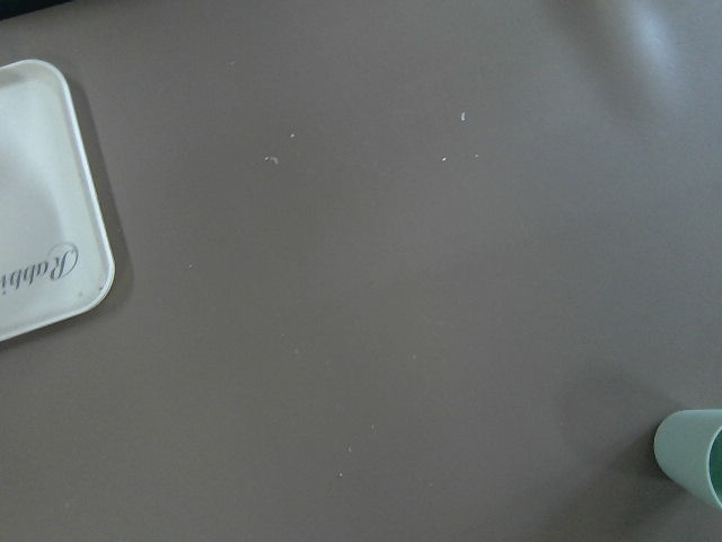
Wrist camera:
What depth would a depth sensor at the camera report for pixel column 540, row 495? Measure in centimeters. ~41.2 cm
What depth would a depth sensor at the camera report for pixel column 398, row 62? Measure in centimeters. ~46.1 cm
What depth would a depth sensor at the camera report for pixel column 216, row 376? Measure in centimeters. ~41.9 cm
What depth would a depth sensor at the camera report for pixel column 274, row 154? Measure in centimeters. ~44.7 cm
